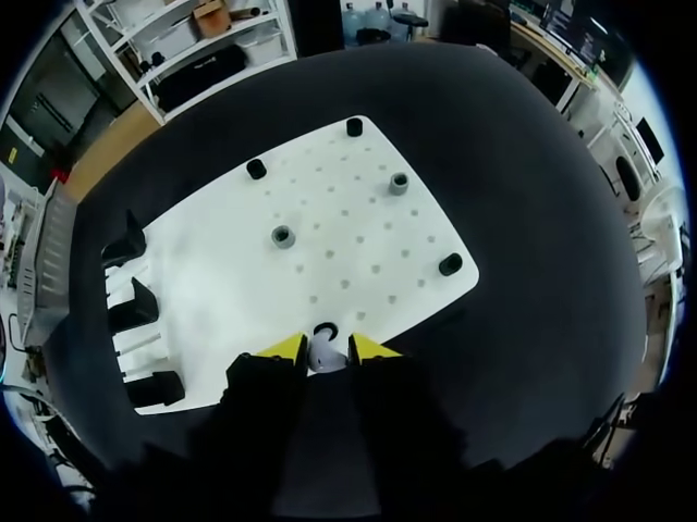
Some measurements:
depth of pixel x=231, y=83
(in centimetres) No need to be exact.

about 126 centimetres

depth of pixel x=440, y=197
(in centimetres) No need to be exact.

about 15 centimetres

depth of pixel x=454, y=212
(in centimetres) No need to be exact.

about 15 centimetres

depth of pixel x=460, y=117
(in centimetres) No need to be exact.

about 17 centimetres

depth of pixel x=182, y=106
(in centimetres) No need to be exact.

about 121 centimetres

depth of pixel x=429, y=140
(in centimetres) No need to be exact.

about 17 centimetres

